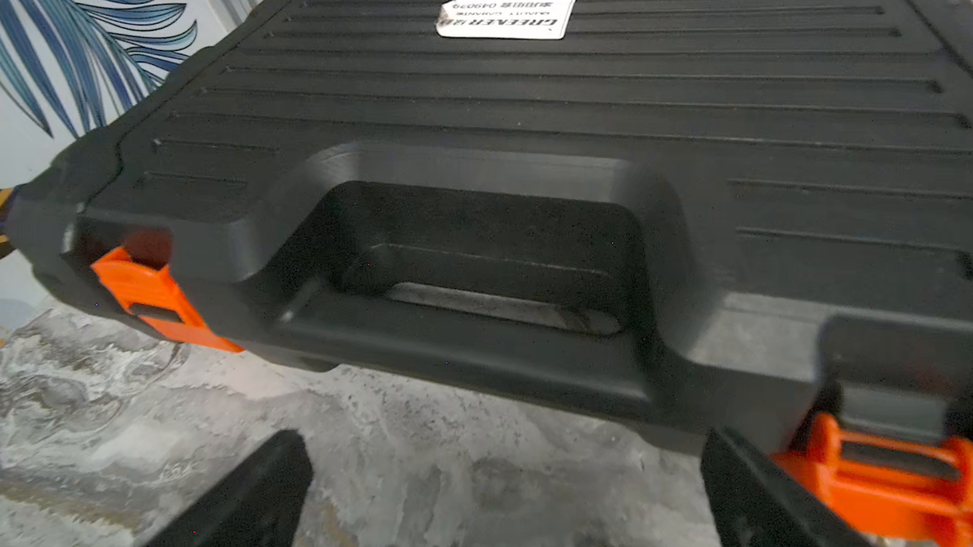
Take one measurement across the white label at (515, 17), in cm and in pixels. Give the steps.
Physical span: about 6.3 cm
Opposite edges: (439, 17), (568, 17)
Apparent span = 568 - 439 = 129 px
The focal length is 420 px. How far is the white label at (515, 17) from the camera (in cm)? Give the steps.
Distance from the camera = focal length * physical span / apparent span = 420 * 6.3 / 129 = 20.5 cm
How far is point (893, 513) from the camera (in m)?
0.098
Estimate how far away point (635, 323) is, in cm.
12.1
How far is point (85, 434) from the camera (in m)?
0.172
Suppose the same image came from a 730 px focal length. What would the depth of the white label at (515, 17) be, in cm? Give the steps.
Distance from the camera = focal length * physical span / apparent span = 730 * 6.3 / 129 = 35.7 cm
